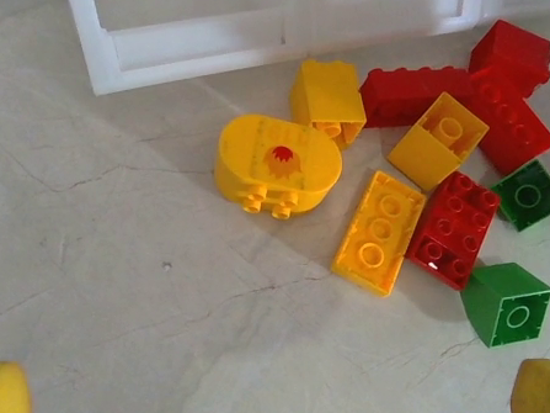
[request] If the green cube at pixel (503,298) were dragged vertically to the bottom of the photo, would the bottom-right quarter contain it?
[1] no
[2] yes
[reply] [2] yes
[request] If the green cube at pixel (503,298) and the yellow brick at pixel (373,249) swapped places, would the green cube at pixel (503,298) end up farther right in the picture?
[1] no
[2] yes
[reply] [1] no
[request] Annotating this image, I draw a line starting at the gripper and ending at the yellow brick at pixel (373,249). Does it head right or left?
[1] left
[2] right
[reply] [2] right
